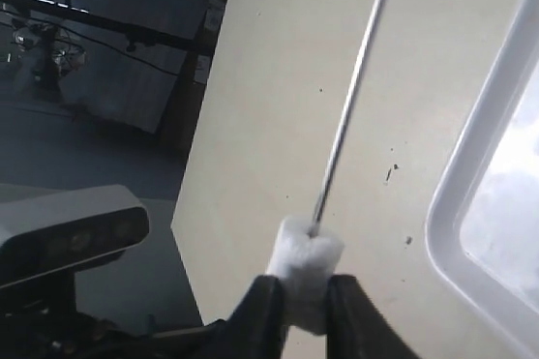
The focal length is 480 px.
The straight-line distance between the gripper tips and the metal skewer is 11.0in.
